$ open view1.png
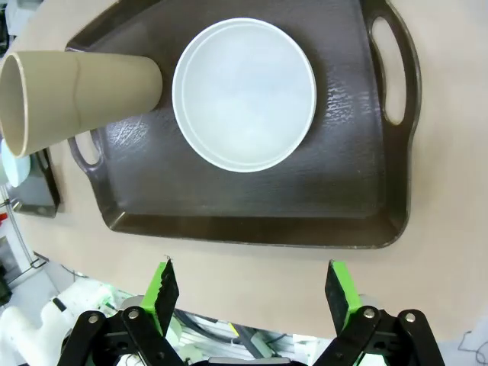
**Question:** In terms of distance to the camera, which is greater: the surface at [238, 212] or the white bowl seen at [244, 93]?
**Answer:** The surface at [238, 212].

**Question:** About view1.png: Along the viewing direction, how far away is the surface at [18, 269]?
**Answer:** 300.6 centimetres.

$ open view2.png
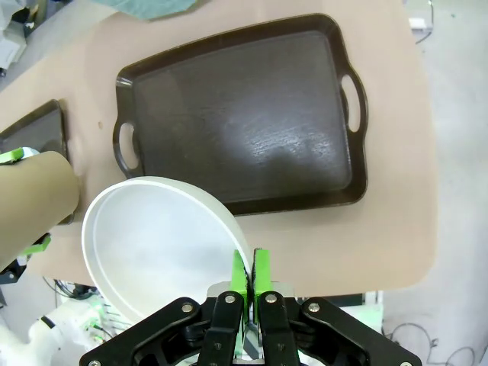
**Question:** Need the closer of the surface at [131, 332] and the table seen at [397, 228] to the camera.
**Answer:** The surface at [131, 332].

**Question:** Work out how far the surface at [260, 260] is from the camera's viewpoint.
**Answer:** 13.4 centimetres.

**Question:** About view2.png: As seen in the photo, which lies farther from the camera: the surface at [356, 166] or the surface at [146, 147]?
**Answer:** The surface at [146, 147].

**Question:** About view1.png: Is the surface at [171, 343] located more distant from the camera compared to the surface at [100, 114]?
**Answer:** Yes.

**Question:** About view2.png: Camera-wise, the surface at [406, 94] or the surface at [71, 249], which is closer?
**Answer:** The surface at [406, 94].

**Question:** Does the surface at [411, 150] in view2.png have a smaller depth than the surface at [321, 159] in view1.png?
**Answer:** No.

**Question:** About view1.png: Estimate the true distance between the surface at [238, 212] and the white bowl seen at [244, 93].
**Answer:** 12.5 centimetres.

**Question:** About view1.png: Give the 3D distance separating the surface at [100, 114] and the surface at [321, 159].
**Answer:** 20.0 centimetres.

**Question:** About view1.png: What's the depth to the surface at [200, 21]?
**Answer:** 23.6 centimetres.

